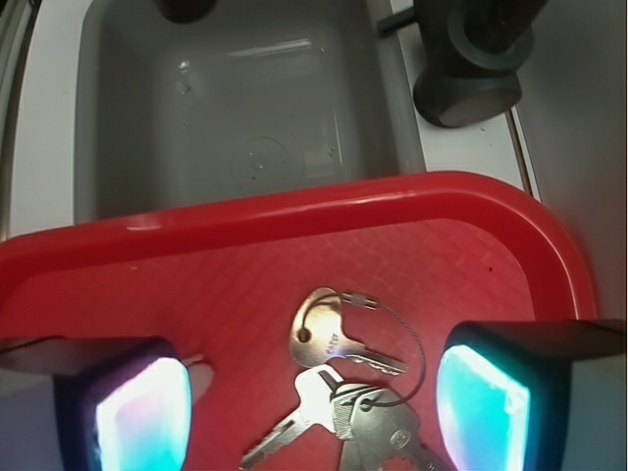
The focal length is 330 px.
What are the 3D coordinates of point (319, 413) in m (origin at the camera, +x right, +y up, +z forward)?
(0.009, -0.074, 0.136)

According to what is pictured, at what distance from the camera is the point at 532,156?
0.16m

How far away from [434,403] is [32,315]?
199 mm

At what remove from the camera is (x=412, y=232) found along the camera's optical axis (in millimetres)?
146

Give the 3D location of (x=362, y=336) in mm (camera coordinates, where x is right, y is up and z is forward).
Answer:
(28, -42, 141)

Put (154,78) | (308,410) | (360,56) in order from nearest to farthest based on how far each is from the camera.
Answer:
(308,410) → (360,56) → (154,78)

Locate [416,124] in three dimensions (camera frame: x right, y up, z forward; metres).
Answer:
(0.060, 0.059, 0.161)

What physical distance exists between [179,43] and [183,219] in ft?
0.58

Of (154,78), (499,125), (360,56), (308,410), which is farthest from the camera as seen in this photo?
(154,78)

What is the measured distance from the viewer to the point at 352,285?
14.4cm

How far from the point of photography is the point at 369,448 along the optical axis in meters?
0.13

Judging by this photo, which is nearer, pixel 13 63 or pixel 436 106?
pixel 436 106

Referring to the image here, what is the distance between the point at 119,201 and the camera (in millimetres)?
187

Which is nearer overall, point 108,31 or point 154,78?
point 108,31

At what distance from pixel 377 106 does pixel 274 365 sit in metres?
0.15

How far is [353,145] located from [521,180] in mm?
105

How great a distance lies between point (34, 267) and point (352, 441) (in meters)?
0.17

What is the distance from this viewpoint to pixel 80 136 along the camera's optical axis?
177mm

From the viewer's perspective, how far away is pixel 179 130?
0.24 meters

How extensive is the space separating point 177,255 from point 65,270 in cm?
6.0

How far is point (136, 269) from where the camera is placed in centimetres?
15.4

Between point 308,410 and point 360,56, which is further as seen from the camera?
point 360,56

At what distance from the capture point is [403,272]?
0.471ft
